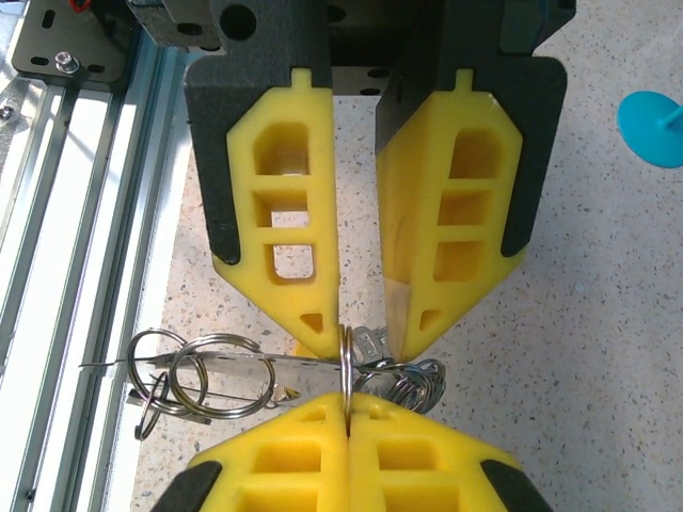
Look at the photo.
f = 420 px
Give me the range from the camera to the spot at (163, 120). A rough figure will do. Answer in a sentence.

I'd estimate 11in.

Now determine: the spot at (260, 61) or the spot at (175, 312), which is farther from the camera? Answer in a sentence.

The spot at (175, 312) is further.

Which is closer to where the photo was taken from, the spot at (104, 296) or the spot at (168, 127)? Tell me briefly.

Should be the spot at (104, 296).

Please report the distance between the lens and the spot at (430, 89). A rough figure will do. Tell me briefly.

Around 3in.

How far back from the lens is the spot at (559, 466)? A rough figure will do. Answer in a sentence.

Its depth is about 10in.

